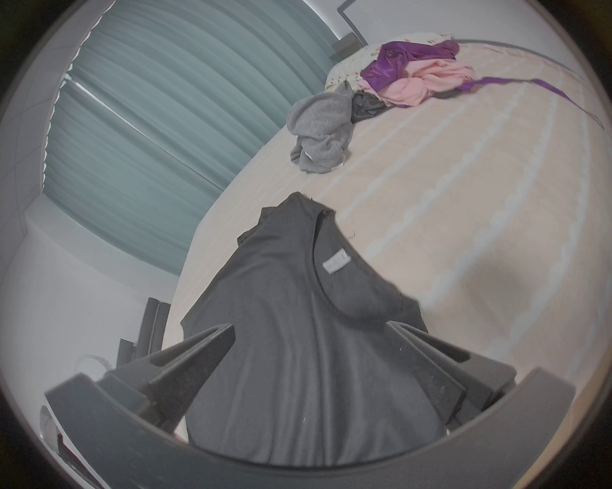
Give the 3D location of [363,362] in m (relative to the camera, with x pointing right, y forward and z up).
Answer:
(0.053, 0.128, -0.110)

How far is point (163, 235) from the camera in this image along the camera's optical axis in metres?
1.615

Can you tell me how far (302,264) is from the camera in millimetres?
234

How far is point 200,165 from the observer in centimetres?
126.0

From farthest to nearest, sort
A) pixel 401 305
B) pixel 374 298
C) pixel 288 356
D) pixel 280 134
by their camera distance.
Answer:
1. pixel 280 134
2. pixel 288 356
3. pixel 374 298
4. pixel 401 305

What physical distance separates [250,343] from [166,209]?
1.922m

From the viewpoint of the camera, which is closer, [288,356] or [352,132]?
[288,356]

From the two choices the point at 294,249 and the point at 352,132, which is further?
the point at 352,132

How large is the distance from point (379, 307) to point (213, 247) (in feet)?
2.107

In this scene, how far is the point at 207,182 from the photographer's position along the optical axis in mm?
1381

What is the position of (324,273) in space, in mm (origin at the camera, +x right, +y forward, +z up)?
(23, 204, -37)

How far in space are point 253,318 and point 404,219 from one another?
0.857ft

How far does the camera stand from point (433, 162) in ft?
0.559

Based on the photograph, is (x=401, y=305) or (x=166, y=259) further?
(x=166, y=259)

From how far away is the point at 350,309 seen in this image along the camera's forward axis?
6.39 inches

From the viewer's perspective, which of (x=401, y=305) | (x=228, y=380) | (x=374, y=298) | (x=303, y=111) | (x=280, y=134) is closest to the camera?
(x=401, y=305)

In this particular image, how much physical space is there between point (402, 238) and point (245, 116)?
59.94 inches

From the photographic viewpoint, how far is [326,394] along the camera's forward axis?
12.8cm

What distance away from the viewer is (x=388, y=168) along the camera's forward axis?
21.8cm

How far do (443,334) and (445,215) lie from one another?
116 millimetres

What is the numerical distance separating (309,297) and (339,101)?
1.389ft

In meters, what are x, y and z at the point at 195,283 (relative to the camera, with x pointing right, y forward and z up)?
(-0.448, 0.583, -0.160)

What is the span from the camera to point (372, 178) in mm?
231
